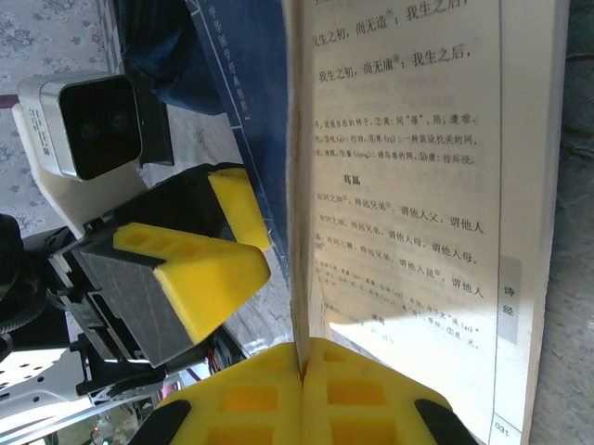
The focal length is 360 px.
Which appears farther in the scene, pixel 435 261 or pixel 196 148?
pixel 196 148

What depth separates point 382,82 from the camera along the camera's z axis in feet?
0.435

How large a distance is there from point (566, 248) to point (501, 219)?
0.062 ft

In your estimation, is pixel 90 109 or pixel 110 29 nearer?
pixel 90 109

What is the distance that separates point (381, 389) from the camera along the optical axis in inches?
2.68

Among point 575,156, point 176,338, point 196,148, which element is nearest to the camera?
point 575,156

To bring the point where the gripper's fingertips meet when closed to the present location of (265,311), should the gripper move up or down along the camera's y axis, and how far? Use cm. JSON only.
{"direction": "down", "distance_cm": 4.2}

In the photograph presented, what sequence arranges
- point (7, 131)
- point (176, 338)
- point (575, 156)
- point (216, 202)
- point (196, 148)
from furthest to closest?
point (7, 131), point (196, 148), point (216, 202), point (176, 338), point (575, 156)

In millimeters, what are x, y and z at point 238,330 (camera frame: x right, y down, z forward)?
(-68, 121, 404)

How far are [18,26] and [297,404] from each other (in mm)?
732

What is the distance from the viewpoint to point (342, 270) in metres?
0.191

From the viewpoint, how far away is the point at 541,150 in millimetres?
100

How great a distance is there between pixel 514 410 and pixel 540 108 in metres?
0.103

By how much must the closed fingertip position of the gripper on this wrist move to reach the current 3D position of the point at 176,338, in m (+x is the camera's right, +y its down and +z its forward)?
(-0.044, 0.006, 0.034)

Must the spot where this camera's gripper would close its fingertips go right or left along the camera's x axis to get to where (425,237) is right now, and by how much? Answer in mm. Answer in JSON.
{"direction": "right", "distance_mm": 48}

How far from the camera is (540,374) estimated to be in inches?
4.65

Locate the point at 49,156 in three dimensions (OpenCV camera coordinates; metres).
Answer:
(-0.099, -0.026, 0.143)

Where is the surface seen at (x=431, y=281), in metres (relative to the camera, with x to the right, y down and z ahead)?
(0.053, 0.024, 0.144)

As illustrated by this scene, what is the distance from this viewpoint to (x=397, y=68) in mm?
125

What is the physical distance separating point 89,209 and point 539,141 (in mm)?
169

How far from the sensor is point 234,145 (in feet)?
0.989

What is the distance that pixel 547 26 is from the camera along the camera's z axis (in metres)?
0.091

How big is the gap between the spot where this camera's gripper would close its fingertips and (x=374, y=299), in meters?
0.090

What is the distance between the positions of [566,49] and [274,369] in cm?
11.0

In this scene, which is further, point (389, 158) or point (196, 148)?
point (196, 148)

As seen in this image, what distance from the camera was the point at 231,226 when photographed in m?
0.191

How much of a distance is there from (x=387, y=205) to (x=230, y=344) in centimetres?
34.4
